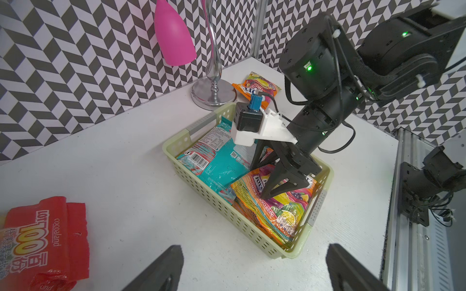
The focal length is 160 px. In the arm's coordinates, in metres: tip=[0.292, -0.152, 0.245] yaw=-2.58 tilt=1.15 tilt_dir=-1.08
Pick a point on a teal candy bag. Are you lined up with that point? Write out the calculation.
Teal candy bag: pixel (221, 164)
Spot straight below the gripper: (225, 278)
Offset right in the image ~ -0.022 m
Offset up in the image ~ 0.174 m
Image right, in the arm's axes = (cos(yaw), sin(yaw)) = (cos(-2.58), sin(-2.58)) = (-0.846, -0.533)
Image up, in the arm's axes = (-sin(yaw), cos(yaw)) = (0.533, -0.846)
Move = offset right * image right + offset up * image up = -0.022 * (-0.846, -0.533) + 0.174 * (0.533, -0.846) = (0.111, -0.135) m
Goal = tip + move = (0.292, -0.152) + (0.111, -0.135) = (0.403, -0.287) m
Distance to move = sqrt(0.111**2 + (-0.135)**2) = 0.175 m
Lined up (within 0.02 m)? 0.175 >= 0.02, so no
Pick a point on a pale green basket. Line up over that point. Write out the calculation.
Pale green basket: pixel (227, 209)
Spot straight below the gripper: (225, 278)
Offset right in the image ~ -0.005 m
Offset up in the image ~ 0.091 m
Image right, in the arm's axes = (cos(yaw), sin(yaw)) = (cos(-2.58), sin(-2.58)) = (-0.846, -0.533)
Image up, in the arm's axes = (-sin(yaw), cos(yaw)) = (0.533, -0.846)
Move = offset right * image right + offset up * image up = -0.005 * (-0.846, -0.533) + 0.091 * (0.533, -0.846) = (0.053, -0.074) m
Goal = tip + move = (0.292, -0.152) + (0.053, -0.074) = (0.345, -0.226) m
Distance to move = sqrt(0.053**2 + (-0.074)**2) = 0.091 m
Already lined up (within 0.02 m)? 0.091 >= 0.02, so no
